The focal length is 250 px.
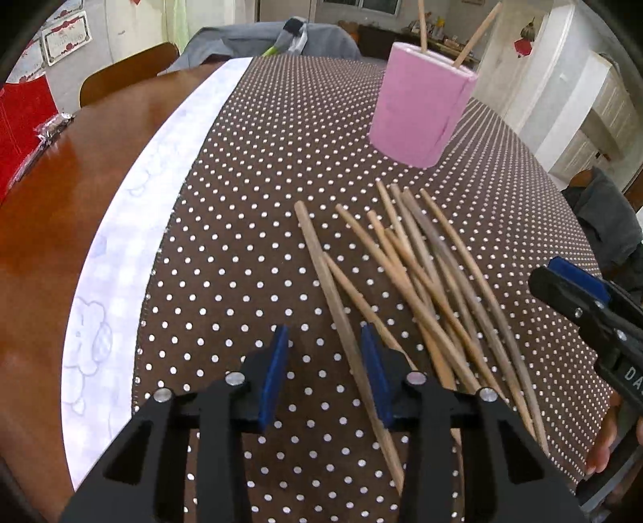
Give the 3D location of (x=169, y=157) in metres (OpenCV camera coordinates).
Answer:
(-0.144, -0.104, 0.183)

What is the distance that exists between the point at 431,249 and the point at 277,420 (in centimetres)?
14.6

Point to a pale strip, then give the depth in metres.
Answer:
(133, 241), 0.138 metres

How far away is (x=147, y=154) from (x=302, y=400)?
25.8 centimetres

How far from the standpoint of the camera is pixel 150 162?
0.178 metres

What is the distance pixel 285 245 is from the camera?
0.151 meters

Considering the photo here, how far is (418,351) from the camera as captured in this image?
128 mm

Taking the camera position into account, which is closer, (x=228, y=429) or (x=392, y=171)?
(x=228, y=429)

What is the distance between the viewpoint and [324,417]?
4.19 inches

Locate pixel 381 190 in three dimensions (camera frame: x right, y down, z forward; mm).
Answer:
(45, -61, 183)

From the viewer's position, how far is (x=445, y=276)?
154mm

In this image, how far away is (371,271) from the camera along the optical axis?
0.489 ft

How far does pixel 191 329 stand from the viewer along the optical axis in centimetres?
11.8

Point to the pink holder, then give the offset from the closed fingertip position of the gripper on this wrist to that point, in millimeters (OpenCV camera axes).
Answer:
(420,109), offset (77, -162, 25)

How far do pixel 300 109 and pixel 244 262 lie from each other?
207mm

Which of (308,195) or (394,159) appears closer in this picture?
(308,195)

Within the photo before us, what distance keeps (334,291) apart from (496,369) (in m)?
0.123

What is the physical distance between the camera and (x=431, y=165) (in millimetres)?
209
